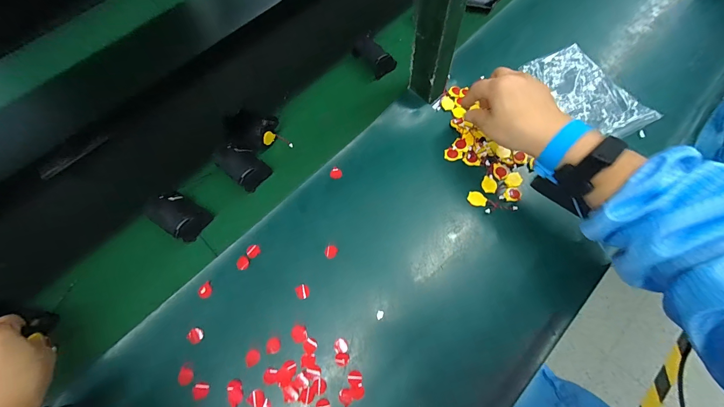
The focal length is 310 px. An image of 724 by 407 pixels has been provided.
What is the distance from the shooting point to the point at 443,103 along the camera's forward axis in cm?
47.4

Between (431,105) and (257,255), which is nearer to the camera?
(257,255)

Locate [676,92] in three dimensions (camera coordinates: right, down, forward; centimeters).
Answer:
(49.0, -17.3, 47.7)

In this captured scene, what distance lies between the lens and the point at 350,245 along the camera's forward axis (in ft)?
1.328

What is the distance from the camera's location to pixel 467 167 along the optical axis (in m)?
0.436

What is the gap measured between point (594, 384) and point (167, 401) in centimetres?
121.4

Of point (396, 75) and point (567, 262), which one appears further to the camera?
point (396, 75)

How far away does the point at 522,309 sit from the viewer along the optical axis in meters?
0.360

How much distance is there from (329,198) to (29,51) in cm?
108.7

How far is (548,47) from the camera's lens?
1.749ft

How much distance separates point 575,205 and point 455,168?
0.489ft

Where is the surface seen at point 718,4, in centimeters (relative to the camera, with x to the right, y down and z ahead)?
(67.1, -37.4, 57.5)

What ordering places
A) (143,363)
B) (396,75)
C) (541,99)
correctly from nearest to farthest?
(541,99), (143,363), (396,75)

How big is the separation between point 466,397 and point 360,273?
0.575ft

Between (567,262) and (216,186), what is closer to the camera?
(567,262)

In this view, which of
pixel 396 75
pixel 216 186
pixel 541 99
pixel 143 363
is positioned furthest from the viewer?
pixel 396 75

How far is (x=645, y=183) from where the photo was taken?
258 millimetres

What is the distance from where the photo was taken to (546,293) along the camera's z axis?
1.196 ft

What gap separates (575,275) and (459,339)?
15.9 centimetres

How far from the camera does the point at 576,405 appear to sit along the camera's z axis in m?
0.416

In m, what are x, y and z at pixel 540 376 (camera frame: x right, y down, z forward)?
(0.296, 0.286, 0.508)

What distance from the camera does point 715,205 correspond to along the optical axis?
0.230m

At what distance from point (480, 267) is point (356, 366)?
0.190m
